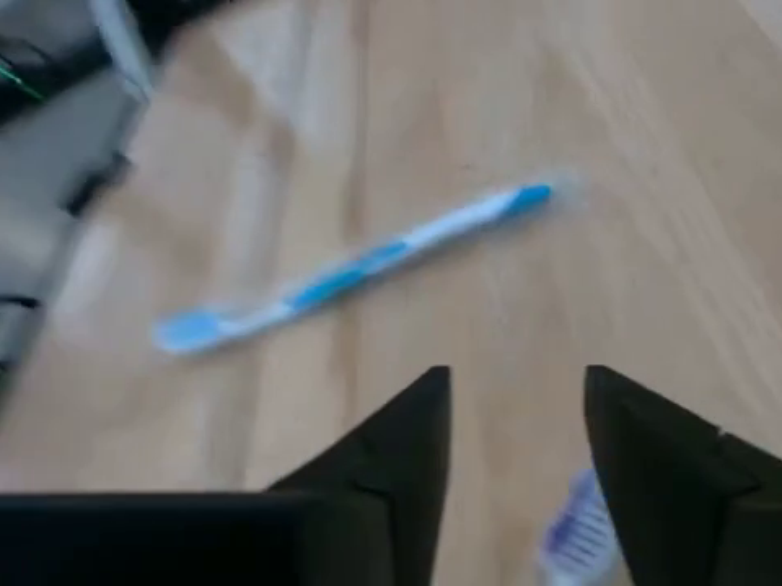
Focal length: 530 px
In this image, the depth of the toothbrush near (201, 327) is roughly 9.4 inches.
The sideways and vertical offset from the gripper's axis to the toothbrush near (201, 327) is 5.2 inches left and 1.6 inches down.
